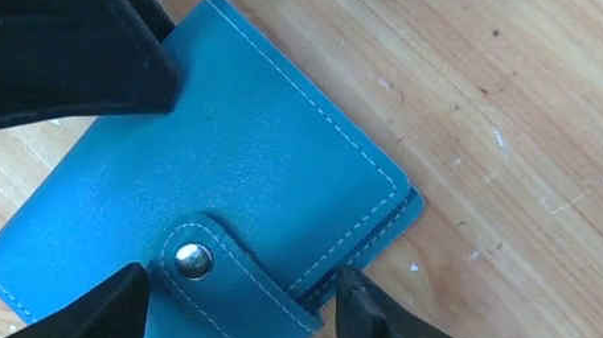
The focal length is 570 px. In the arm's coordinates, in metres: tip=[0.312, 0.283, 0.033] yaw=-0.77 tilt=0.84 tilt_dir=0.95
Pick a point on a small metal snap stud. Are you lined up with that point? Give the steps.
Small metal snap stud: pixel (193, 254)
Where the gripper would land if lowered vertically: (241, 278)
Offset right in the picture ≈ -0.013 m
Offset up in the picture ≈ 0.006 m
Picture right, in the arm's axes = (cos(yaw), sin(yaw)) = (cos(-0.77), sin(-0.77)) = (0.718, -0.696)
Picture up, in the arm's axes = (-sin(yaw), cos(yaw)) = (0.696, 0.718)
Move = offset right × picture right + offset up × picture up = -0.013 × (0.718, -0.696) + 0.006 × (0.696, 0.718) = (-0.005, 0.013) m
Target = tip + move = (0.312, 0.283) + (-0.005, 0.013) = (0.307, 0.296) m
Distance to move = √((-0.005)² + 0.013²) = 0.014 m
Lined up (within 0.02 m)? 0.014 < 0.02, so yes
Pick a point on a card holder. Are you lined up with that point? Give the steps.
Card holder: pixel (243, 188)
Where the gripper would land if lowered vertically: (241, 278)
Offset right in the picture ≈ 0.001 m
Offset up in the picture ≈ 0.023 m
Picture right, in the arm's axes = (cos(yaw), sin(yaw)) = (cos(-0.77), sin(-0.77)) = (0.718, -0.696)
Picture up, in the arm's axes = (-sin(yaw), cos(yaw)) = (0.696, 0.718)
Move = offset right × picture right + offset up × picture up = 0.001 × (0.718, -0.696) + 0.023 × (0.696, 0.718) = (0.017, 0.016) m
Target = tip + move = (0.312, 0.283) + (0.017, 0.016) = (0.329, 0.299) m
Distance to move = √(0.017² + 0.016²) = 0.023 m
Lined up (within 0.02 m)? 0.023 ≥ 0.02, so no
